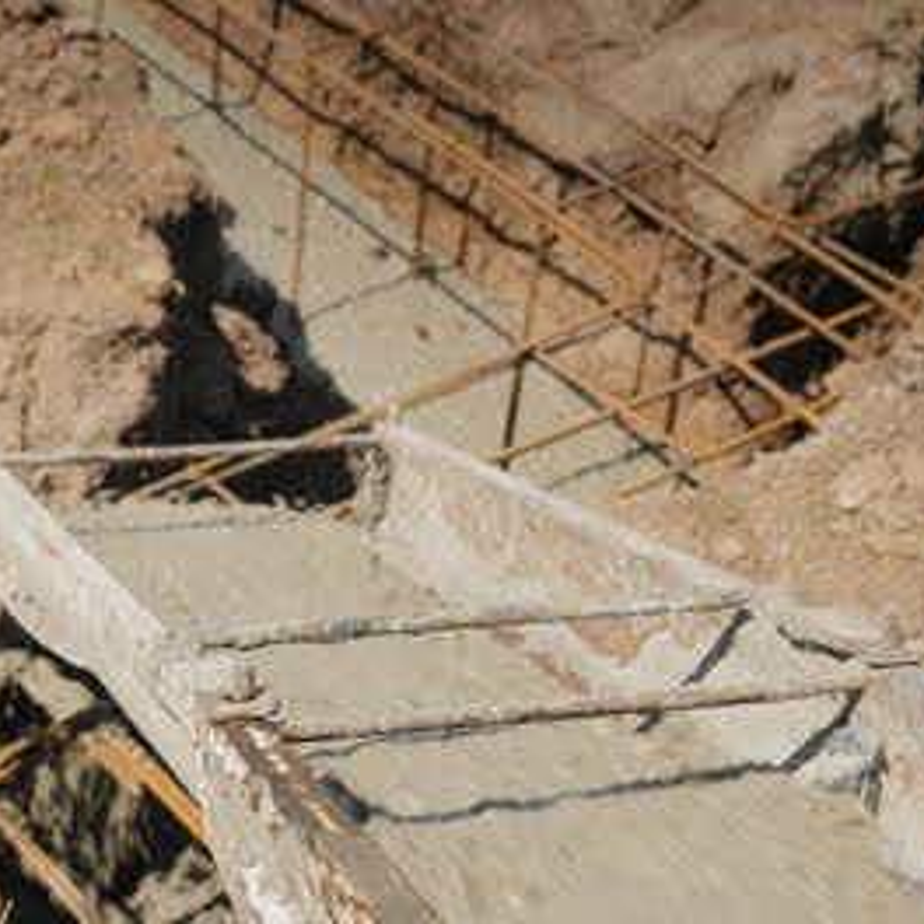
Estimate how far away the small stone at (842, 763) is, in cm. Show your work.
Endpoints: (794, 771), (870, 792)
Physical size ~ 25.1 cm
Size in the image = sqrt((870 - 794)**2 + (792 - 771)**2) = 79 px
Focal length ~ 1370 px
Depth = focal length * physical size / size in the image = 1370 * 25.1 / 79 = 435.3 cm
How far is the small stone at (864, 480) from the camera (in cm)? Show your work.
Endpoints: (833, 502), (888, 460)
Physical size ~ 35.4 cm
Size in the image = sqrt((888 - 833)**2 + (502 - 460)**2) = 69 px
Depth = focal length * physical size / size in the image = 1370 * 35.4 / 69 = 702.9 cm
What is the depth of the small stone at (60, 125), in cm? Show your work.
Endpoints: (30, 125), (98, 130)
Physical size ~ 39.3 cm
Size in the image = sqrt((98 - 30)**2 + (130 - 125)**2) = 68 px
Depth = focal length * physical size / size in the image = 1370 * 39.3 / 68 = 791.8 cm
